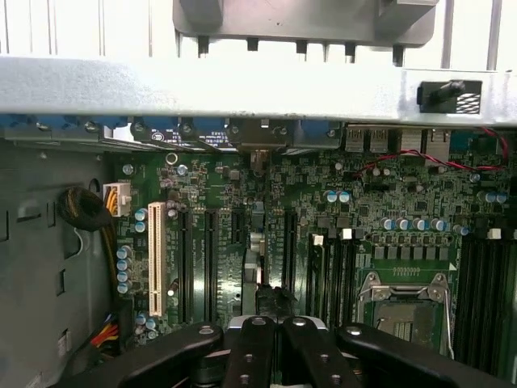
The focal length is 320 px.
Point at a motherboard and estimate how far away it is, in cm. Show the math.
Location: (365, 238)
Edges: (117, 232), (509, 259)
Span in pixels = √((509 − 117)² + (259 − 232)²) = 393 px
Actual span ≈ 31.4 cm
Distance from the camera = focal length × actual span ÷ span in pixels = 320 × 31.4 ÷ 393 = 25.6 cm
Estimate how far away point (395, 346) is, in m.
0.092
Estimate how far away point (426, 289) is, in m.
0.254
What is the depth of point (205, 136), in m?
0.142
